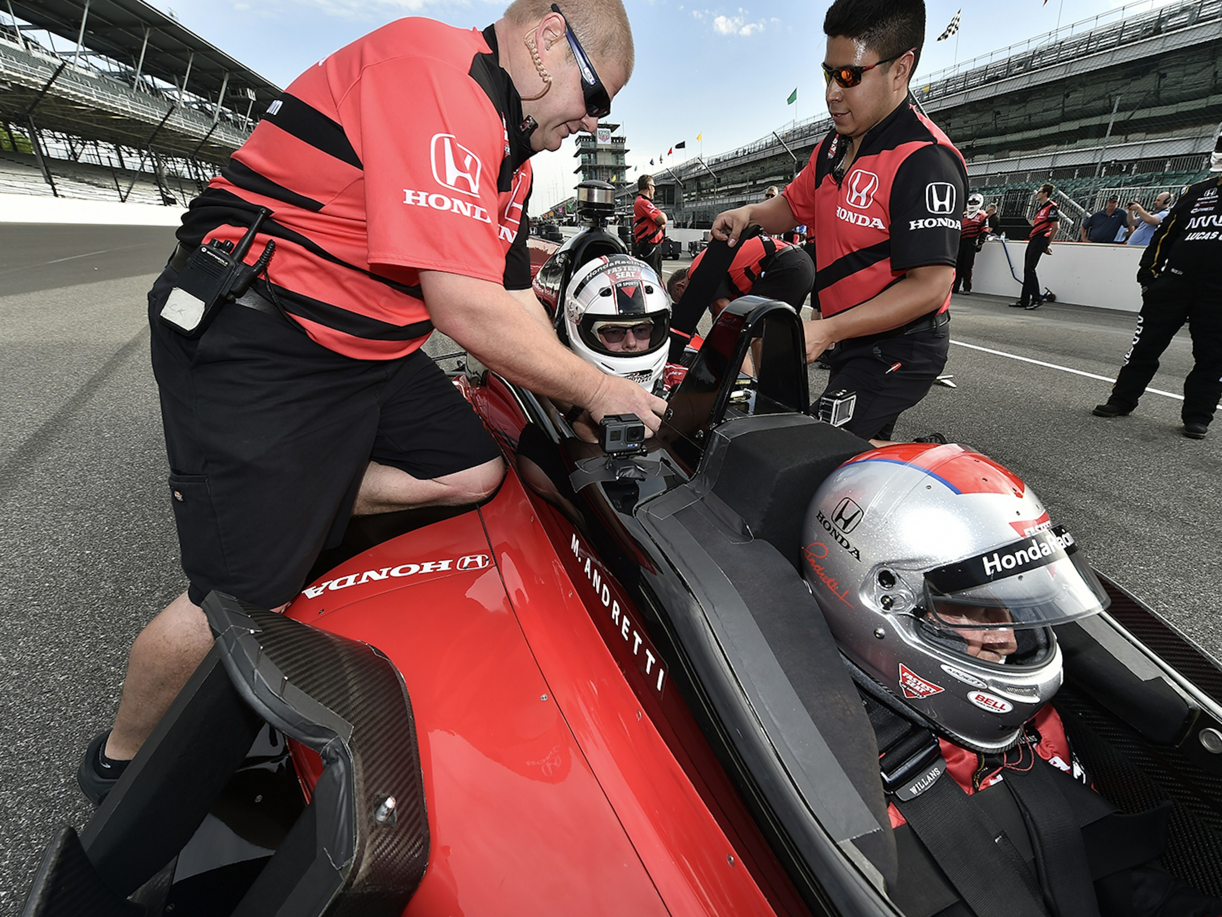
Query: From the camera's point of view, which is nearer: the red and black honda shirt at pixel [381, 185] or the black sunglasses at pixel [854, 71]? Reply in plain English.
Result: The red and black honda shirt is nearer.
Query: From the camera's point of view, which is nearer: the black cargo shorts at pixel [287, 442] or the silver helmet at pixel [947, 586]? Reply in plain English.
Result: The silver helmet is nearer.
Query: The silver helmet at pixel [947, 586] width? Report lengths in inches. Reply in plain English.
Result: My estimate is 10.2 inches.
